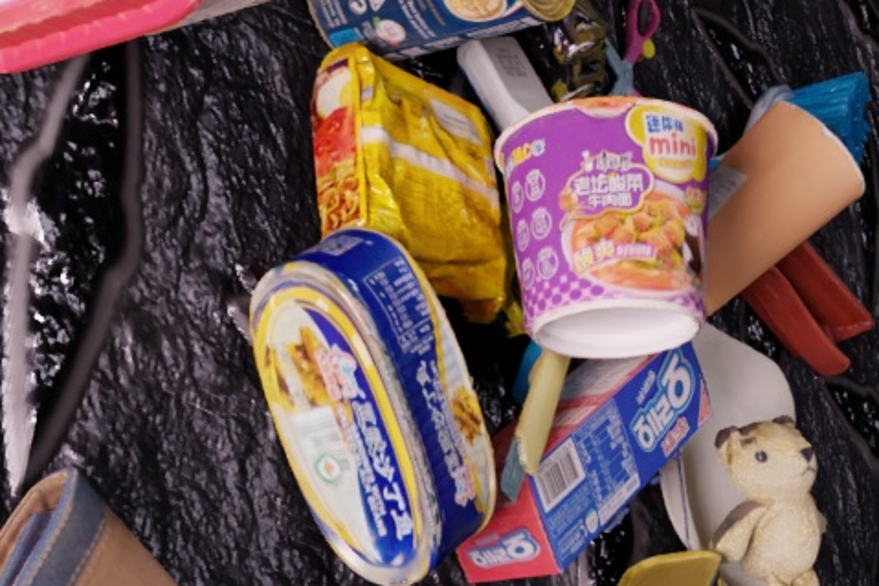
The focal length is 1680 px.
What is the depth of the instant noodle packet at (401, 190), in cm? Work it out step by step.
Edges: (326, 55), (493, 320)
True span ~ 14.9 cm
Span in the image = sqrt((493 - 326)**2 + (320 - 55)**2) = 313 px
Depth = focal length * true span / span in the image = 1680 * 14.9 / 313 = 80.0 cm
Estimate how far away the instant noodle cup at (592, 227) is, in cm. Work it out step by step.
Edges: (605, 96), (605, 359)
True span ~ 12.5 cm
Span in the image = 359 - 96 = 263 px
Depth = focal length * true span / span in the image = 1680 * 12.5 / 263 = 79.8 cm
